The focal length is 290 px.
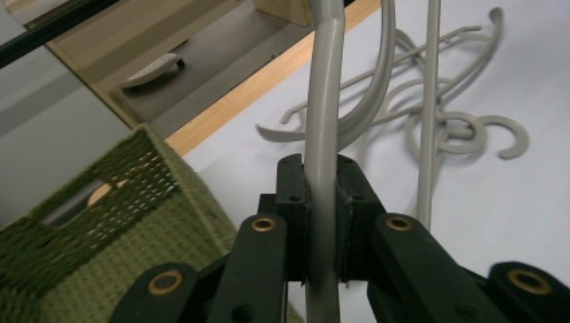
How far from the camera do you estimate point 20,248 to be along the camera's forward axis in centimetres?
34.0

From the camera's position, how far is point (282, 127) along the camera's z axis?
0.453m

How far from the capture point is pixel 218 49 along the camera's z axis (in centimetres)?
187.0

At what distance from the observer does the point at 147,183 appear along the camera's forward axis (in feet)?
1.302

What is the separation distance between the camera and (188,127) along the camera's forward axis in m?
0.543

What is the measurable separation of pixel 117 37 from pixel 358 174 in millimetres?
1417

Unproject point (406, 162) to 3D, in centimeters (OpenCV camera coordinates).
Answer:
(14.9, 0.1, 36.0)

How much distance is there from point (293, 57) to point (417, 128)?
0.988 feet

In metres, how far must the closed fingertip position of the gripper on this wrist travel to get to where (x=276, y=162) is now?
0.303

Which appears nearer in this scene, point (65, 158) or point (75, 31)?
point (75, 31)

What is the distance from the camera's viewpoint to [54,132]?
1190 mm

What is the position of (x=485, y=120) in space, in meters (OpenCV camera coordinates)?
(0.249, -0.050, 0.360)

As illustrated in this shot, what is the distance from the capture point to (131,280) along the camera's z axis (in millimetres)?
359

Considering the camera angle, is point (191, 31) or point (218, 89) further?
point (218, 89)

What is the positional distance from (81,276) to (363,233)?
437 mm

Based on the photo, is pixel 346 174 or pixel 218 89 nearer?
pixel 346 174

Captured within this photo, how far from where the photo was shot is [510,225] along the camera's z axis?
28.8 centimetres

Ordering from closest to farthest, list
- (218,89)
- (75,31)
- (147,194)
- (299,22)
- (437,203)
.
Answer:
(437,203) → (147,194) → (75,31) → (218,89) → (299,22)

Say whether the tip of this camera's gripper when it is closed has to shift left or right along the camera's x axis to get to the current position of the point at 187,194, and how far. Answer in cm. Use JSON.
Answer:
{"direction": "left", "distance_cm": 9.9}

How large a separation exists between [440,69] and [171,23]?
124.8 centimetres

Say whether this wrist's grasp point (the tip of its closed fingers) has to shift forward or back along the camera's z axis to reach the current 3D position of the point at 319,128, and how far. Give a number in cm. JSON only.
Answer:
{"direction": "back", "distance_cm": 2.1}

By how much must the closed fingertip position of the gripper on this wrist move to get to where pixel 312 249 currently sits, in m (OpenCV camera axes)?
(-0.001, 0.019, -0.025)

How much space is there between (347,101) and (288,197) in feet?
1.292

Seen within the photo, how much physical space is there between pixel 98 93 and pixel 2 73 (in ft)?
0.979

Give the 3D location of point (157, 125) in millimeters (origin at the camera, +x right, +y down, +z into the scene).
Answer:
(-687, -189, 1564)

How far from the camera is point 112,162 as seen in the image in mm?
352

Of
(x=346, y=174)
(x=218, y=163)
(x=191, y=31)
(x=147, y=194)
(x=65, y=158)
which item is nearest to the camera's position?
(x=346, y=174)
